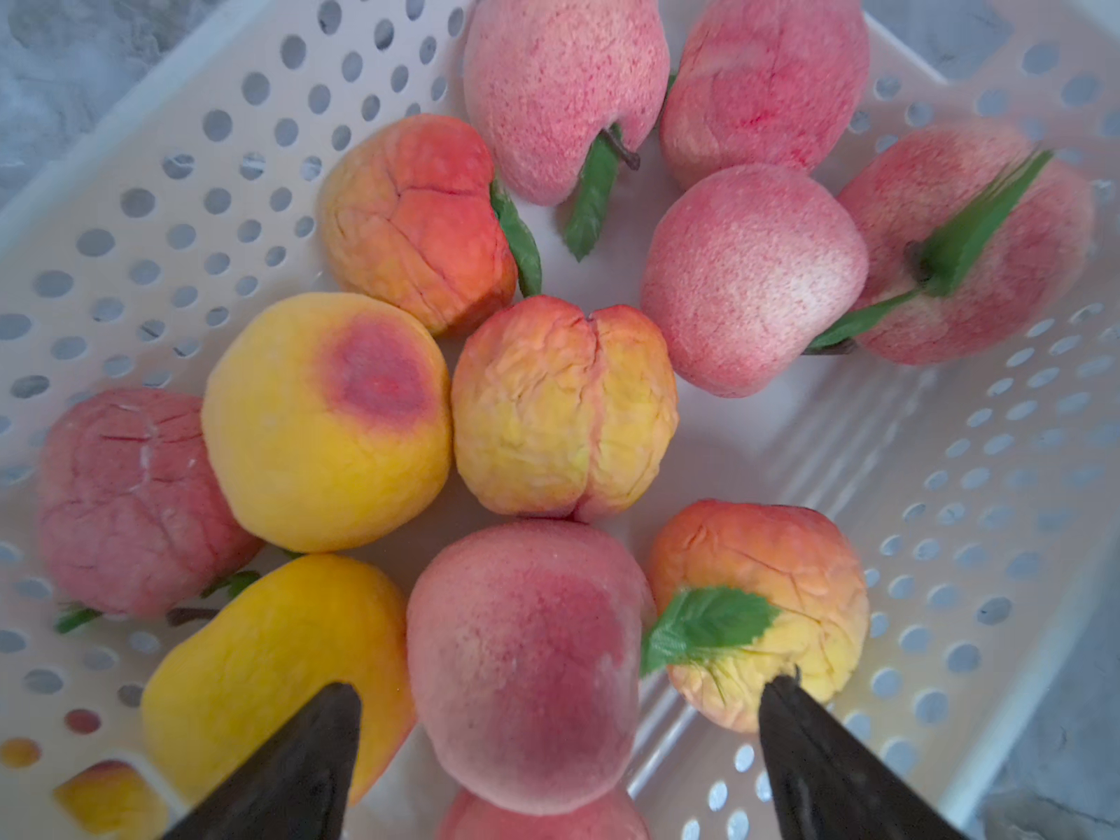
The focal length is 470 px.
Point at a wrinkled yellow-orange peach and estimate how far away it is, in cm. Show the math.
Position in the image: (411, 232)
Edges: (326, 249), (493, 212)
Size in pixels = √((493 − 326)² + (249 − 212)²) = 171 px
Actual size ≈ 5.0 cm
Depth = focal length × actual size / size in pixels = 470 × 5.0 / 171 = 13.7 cm
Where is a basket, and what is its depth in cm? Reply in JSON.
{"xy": [981, 467], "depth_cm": 15.6}
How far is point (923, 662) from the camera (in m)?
0.128
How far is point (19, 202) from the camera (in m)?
0.111
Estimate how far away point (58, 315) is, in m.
0.127
